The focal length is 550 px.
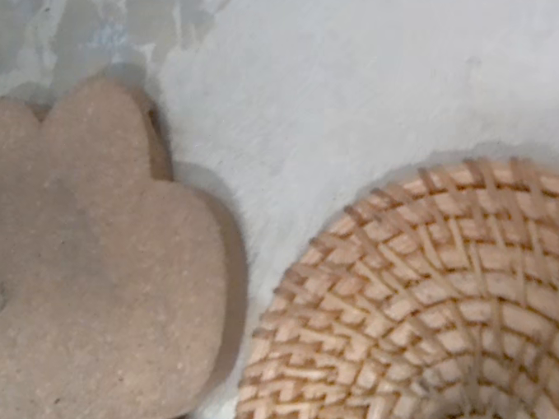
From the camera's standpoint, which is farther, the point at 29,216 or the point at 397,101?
the point at 29,216

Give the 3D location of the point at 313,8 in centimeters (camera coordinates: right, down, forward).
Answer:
(0.9, -4.5, 13.7)

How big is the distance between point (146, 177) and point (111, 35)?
0.046 meters

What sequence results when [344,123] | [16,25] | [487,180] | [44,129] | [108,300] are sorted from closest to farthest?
1. [487,180]
2. [344,123]
3. [108,300]
4. [44,129]
5. [16,25]

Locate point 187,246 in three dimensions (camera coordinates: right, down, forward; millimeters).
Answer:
(-19, 8, 140)

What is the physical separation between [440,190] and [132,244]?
79 millimetres

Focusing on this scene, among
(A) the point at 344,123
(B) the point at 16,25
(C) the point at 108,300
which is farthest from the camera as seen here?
(B) the point at 16,25

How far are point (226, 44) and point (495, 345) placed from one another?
97 millimetres

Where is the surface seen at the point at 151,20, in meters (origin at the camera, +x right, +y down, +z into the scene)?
(-0.031, -0.047, 0.167)

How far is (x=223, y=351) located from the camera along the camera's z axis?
0.434 feet

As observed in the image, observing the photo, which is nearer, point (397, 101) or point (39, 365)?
point (397, 101)

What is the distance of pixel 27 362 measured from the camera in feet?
0.542

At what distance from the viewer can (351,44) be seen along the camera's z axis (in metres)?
0.129

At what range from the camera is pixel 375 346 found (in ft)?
0.362

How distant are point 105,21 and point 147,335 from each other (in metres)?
0.084

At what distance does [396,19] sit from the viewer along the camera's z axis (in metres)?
0.123

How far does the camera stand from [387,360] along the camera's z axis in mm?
109

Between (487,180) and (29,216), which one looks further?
(29,216)

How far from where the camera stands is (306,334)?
0.394 ft

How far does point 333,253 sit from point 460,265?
28 millimetres

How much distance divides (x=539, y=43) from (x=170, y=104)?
9.5 centimetres

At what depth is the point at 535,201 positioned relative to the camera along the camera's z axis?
0.312 feet

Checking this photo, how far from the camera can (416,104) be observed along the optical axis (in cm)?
11.7
